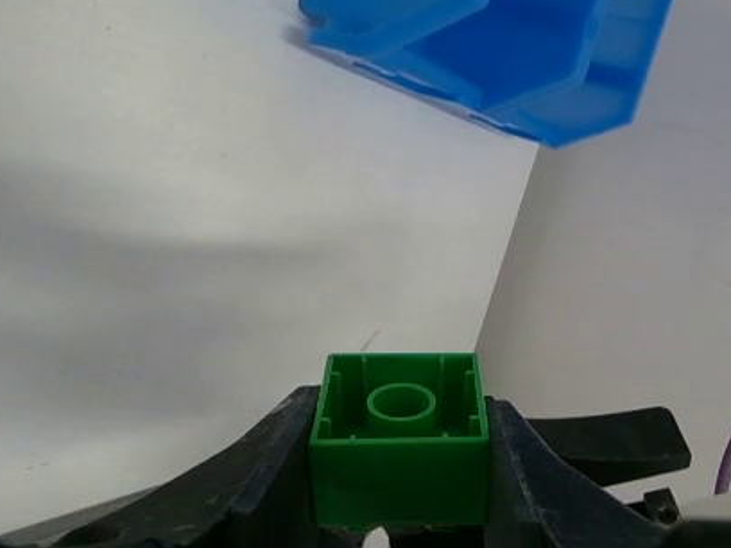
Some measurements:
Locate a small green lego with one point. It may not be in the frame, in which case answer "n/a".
[400, 436]
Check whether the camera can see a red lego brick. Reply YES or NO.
NO.
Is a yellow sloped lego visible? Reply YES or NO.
NO.
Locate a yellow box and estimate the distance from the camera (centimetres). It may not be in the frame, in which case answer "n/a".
n/a
